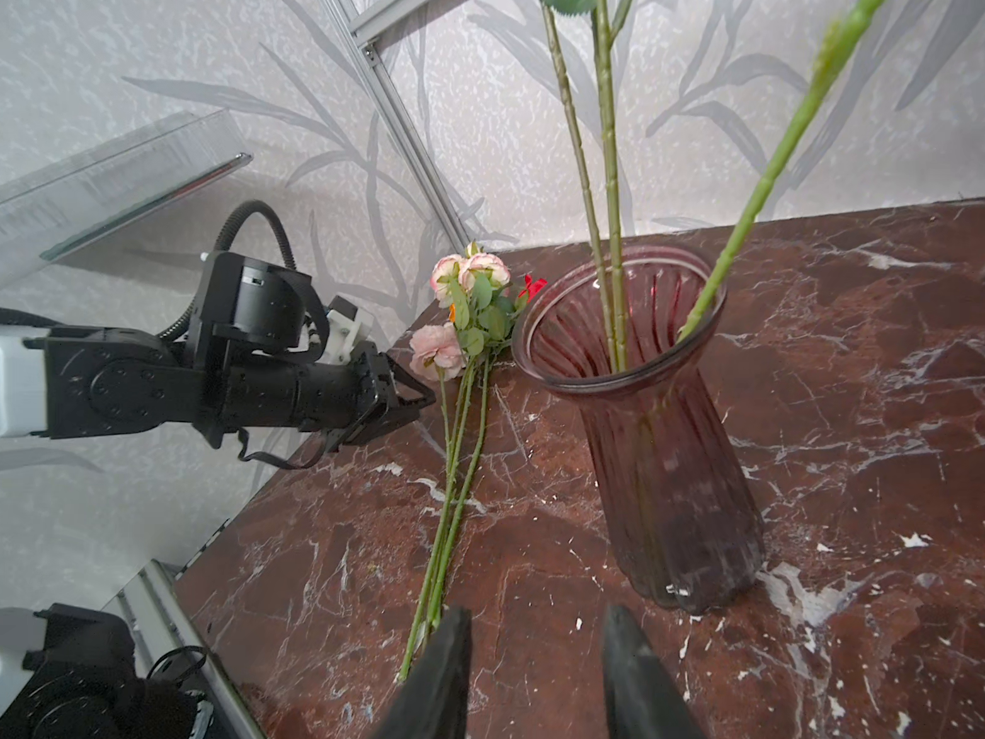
* **L/R of the vase near (650, 402) w.r.t. gripper:** right
* **forward reach from the jaw tips to the vase near (650, 402):** 92 mm
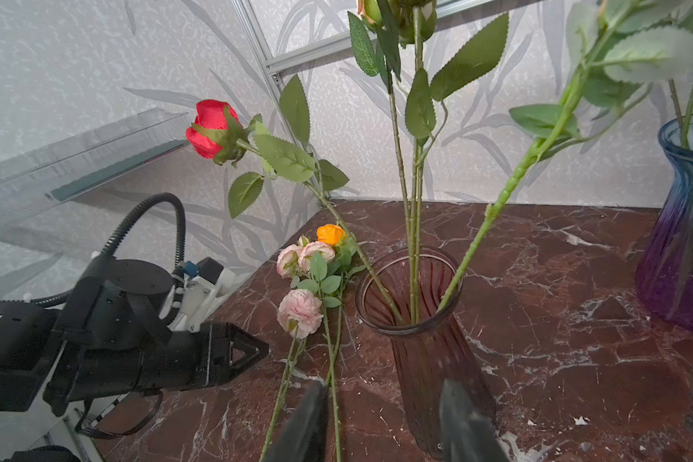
* **L/R of the dark ribbed vase near (440, 350) w.r.t. gripper:** right
* **forward reach from the jaw tips to the dark ribbed vase near (440, 350):** 134 mm
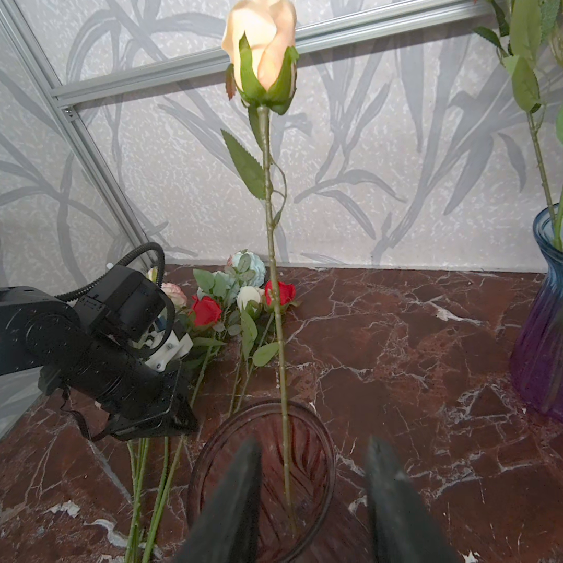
* **L/R of the long stem near (261, 111) w.r.t. gripper:** left
* **forward reach from the jaw tips to the long stem near (261, 111):** 174 mm
